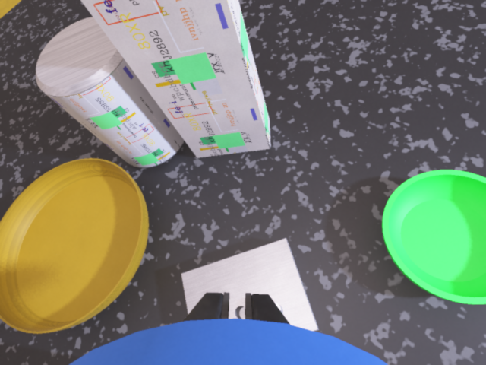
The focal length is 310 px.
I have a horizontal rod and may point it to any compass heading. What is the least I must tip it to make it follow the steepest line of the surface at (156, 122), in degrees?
Approx. 90°
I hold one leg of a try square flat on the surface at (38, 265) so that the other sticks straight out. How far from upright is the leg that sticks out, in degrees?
Approx. 0°
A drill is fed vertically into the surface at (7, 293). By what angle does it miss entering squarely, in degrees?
Approx. 68°
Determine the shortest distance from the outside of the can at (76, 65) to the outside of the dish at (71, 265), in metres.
Approx. 0.010 meters
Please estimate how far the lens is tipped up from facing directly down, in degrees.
Approx. 29°
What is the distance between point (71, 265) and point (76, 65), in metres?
Approx. 0.163 meters
